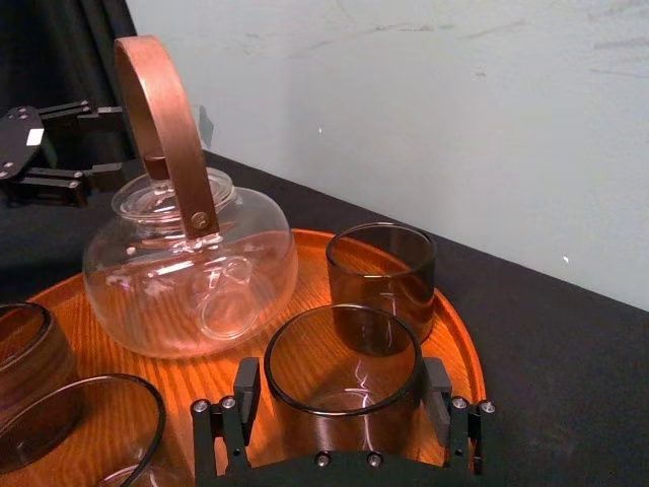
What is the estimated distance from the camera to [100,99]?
91.0cm

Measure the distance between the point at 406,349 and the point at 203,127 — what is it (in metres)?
0.713

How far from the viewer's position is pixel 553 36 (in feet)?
0.869

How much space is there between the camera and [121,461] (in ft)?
0.633

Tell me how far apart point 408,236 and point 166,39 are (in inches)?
28.71

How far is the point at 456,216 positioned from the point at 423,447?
0.245m

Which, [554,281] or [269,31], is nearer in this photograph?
[554,281]

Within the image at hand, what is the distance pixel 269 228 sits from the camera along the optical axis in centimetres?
28.2

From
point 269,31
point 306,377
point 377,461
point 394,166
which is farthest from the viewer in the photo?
point 269,31

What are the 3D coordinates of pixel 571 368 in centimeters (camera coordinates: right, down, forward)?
(14.6, 7.1, 23.6)

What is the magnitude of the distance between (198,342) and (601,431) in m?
0.227

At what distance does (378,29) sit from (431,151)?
12.4 centimetres

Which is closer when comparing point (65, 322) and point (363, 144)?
point (65, 322)

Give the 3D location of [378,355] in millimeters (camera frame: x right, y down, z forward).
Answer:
(25, 51, 192)

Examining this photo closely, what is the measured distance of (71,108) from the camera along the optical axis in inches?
13.16

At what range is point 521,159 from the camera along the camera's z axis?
0.311 metres

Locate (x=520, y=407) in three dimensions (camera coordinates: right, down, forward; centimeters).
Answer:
(10.6, 8.6, 21.6)

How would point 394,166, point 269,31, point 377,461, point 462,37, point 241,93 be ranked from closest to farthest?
point 377,461 < point 462,37 < point 394,166 < point 269,31 < point 241,93

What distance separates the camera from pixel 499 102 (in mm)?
309

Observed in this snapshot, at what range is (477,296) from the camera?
12.09 inches

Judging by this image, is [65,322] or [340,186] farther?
[340,186]

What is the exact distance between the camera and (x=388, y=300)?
0.236 m

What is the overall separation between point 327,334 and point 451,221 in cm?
23.8
